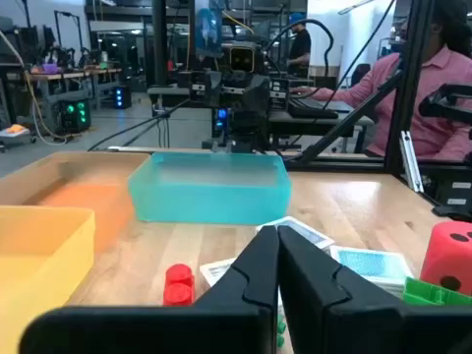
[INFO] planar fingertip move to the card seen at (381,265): right by 15.0 centimeters / down by 16.7 centimeters
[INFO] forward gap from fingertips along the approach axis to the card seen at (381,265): 22.1 centimeters
